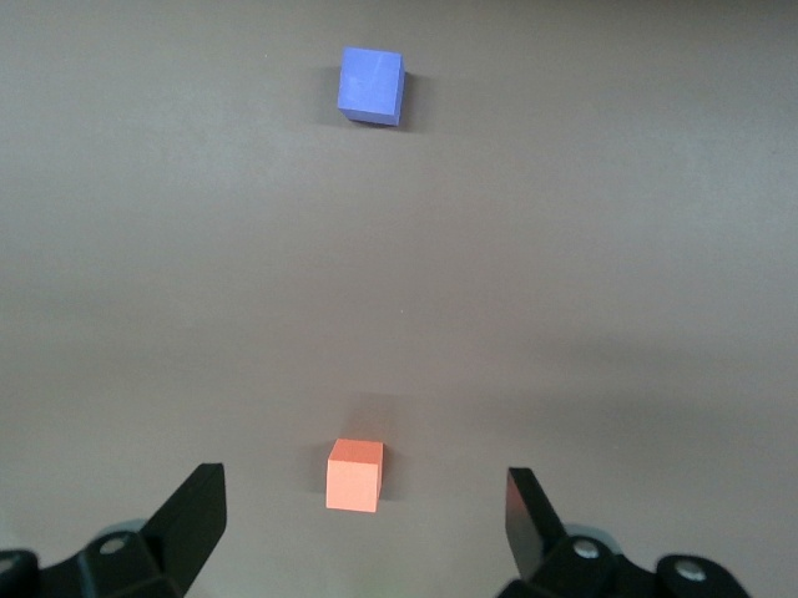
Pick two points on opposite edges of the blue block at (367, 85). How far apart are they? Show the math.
Real size ~ 6.2 cm
Edges: (341, 83), (401, 89)
Apparent size = sqrt((401 - 341)**2 + (89 - 83)**2) = 60 px
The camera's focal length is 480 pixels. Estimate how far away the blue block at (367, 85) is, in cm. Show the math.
Distance from the camera = focal length * real size / apparent size = 480 * 6.2 / 60 = 49.6 cm
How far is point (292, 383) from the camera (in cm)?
61.6
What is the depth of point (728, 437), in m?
0.596
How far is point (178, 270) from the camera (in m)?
0.597
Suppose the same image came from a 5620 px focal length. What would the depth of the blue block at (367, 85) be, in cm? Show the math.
Distance from the camera = focal length * real size / apparent size = 5620 * 6.2 / 60 = 580.7 cm
